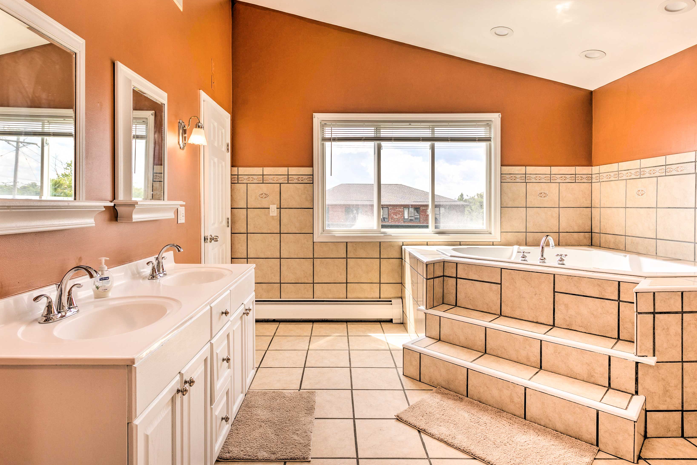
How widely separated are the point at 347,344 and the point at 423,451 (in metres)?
1.31

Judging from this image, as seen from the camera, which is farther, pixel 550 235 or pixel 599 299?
pixel 550 235

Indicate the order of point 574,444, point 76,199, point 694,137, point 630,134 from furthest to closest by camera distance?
1. point 630,134
2. point 694,137
3. point 574,444
4. point 76,199

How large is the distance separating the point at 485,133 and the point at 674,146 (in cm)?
137

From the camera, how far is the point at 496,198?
3.58 metres

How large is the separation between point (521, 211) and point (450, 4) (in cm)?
193

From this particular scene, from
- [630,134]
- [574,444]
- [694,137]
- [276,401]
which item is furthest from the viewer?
[630,134]

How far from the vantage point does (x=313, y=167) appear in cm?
353

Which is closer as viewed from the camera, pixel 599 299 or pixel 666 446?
pixel 666 446

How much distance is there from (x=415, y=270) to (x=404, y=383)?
0.91m

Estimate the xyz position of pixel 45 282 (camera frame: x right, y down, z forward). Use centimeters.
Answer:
(-103, 17, 126)

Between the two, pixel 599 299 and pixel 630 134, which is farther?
pixel 630 134

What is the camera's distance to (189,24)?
247cm

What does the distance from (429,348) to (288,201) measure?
1.86 meters

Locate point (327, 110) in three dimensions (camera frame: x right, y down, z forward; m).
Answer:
(-0.20, -1.15, 3.52)

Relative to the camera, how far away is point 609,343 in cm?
202

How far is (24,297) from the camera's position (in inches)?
45.7

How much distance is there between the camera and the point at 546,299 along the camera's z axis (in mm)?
2334

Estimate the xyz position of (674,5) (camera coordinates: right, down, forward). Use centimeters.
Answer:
(188, -131, 221)

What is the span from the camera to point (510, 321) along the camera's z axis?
2404 millimetres

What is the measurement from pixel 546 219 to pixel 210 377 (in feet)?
10.8

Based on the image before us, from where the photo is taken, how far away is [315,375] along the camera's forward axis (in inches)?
98.0

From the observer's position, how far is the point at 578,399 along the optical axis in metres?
1.82
